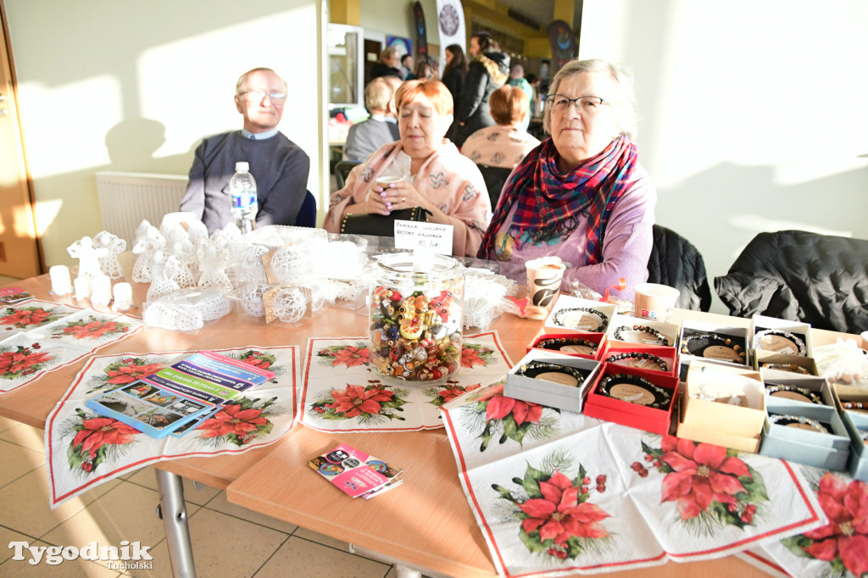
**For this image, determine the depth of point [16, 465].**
I'd estimate 248.2 centimeters.

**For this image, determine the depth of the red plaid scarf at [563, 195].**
I'd estimate 237.9 centimeters.

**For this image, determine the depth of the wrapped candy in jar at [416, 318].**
I'd estimate 144.1 centimeters.

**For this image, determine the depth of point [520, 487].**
I'd estimate 117.5 centimeters.

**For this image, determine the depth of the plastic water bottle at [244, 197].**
I'd estimate 237.2 centimeters.

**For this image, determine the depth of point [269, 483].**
I'd estimate 120.5 centimeters.

